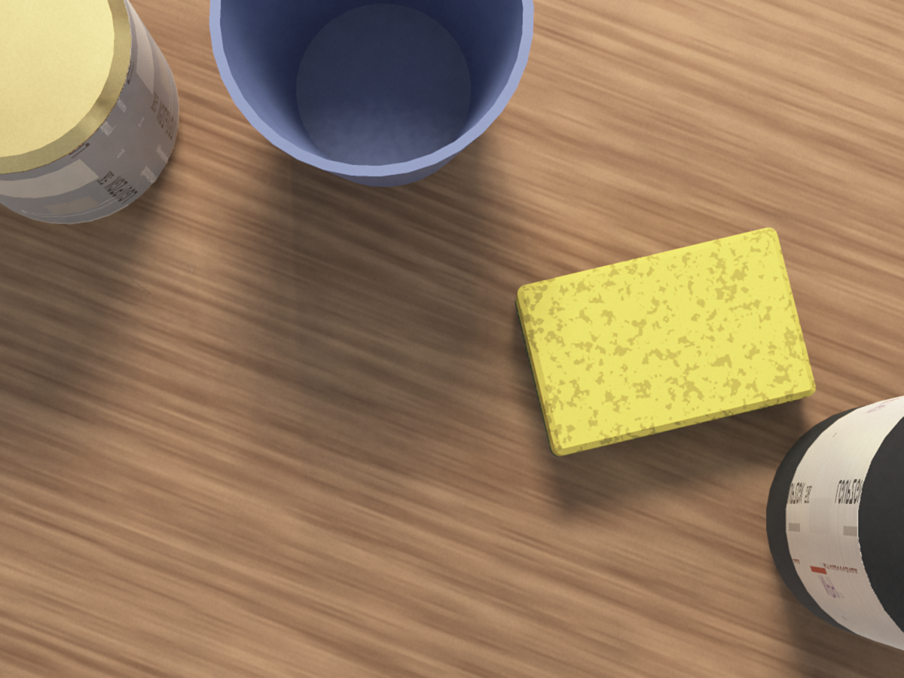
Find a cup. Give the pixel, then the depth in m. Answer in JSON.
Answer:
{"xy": [371, 77], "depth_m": 0.670}

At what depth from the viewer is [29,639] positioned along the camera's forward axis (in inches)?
25.94

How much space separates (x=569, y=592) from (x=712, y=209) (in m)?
0.14

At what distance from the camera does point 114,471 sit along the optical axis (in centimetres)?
66.3

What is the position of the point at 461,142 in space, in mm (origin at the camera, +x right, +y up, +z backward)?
(3, 55, -566)

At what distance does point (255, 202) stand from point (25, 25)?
0.13 m

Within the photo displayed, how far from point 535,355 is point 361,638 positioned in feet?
0.36

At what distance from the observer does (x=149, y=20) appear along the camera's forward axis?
676 millimetres

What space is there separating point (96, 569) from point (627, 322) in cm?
19.1

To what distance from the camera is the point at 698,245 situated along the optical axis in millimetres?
642

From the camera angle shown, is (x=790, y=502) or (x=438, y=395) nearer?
(x=790, y=502)

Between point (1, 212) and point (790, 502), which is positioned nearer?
point (790, 502)

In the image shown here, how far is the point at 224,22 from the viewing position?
573 millimetres

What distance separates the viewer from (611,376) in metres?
0.64

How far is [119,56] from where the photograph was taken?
564 mm

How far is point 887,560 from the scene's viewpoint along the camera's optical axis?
0.48 meters

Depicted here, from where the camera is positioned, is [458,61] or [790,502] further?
[458,61]

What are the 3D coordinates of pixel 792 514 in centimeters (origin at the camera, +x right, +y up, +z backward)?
(10.3, -5.3, -61.0)
